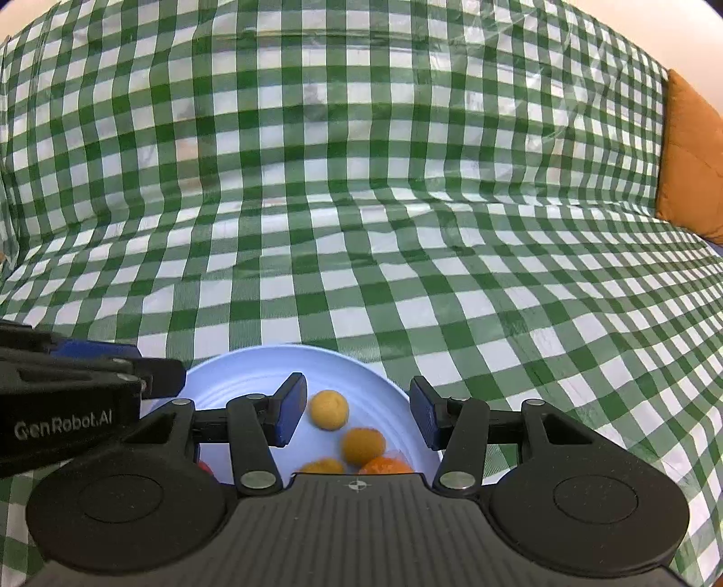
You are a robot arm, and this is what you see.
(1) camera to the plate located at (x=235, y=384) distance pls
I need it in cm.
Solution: 22.9 centimeters
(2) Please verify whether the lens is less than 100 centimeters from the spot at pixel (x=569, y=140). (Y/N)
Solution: Y
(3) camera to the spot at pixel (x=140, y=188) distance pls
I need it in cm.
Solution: 39.0 centimeters
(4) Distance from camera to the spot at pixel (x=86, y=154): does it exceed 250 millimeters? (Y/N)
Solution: Y
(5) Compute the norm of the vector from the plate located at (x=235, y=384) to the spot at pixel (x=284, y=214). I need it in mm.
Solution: 242 millimeters
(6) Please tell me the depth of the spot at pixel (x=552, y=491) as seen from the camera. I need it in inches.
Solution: 1.9 inches
